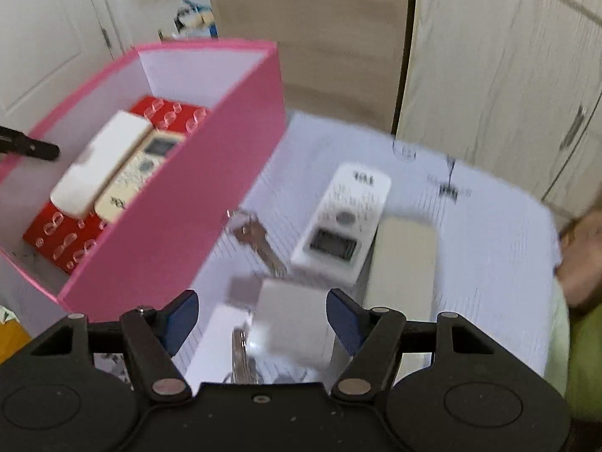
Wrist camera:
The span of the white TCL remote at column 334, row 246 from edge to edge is 2.1 inches.
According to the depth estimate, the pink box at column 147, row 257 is 7.4 inches from the camera.
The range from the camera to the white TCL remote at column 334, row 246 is 9.5 inches.
